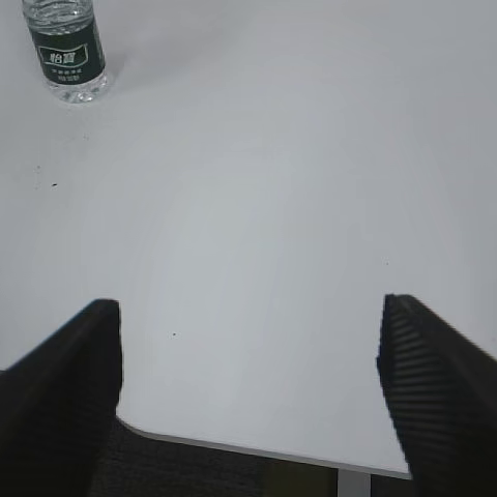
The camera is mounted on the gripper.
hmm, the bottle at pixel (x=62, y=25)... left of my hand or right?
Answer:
Left
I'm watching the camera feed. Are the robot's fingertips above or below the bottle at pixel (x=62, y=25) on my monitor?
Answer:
Below
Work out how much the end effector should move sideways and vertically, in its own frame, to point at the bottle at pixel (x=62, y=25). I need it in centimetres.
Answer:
Left 15.5 cm, up 5.1 cm
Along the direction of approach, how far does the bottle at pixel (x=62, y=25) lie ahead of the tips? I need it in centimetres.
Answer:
37.3 cm
